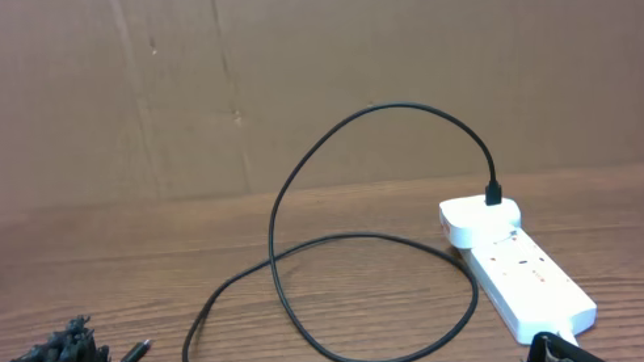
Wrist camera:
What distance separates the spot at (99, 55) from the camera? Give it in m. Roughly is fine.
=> 0.60
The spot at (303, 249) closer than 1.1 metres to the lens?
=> yes
